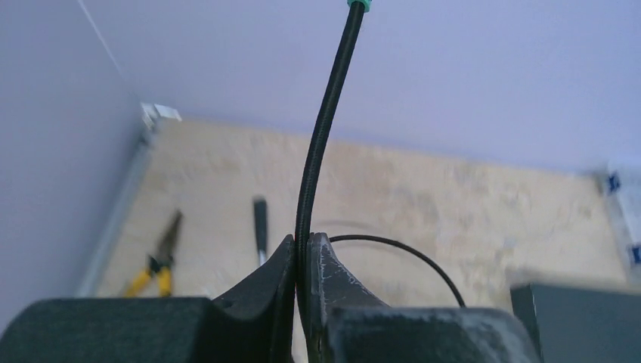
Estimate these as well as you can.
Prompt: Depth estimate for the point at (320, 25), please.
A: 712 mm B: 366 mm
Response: B

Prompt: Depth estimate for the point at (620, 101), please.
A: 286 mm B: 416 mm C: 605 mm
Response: B

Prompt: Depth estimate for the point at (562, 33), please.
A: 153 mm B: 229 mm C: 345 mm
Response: C

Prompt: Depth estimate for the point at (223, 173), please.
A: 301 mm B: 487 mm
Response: B

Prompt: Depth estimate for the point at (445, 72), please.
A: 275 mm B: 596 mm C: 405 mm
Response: C

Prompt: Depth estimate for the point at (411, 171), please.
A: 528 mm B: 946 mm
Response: A

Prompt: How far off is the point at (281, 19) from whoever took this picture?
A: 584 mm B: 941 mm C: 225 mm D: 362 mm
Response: D

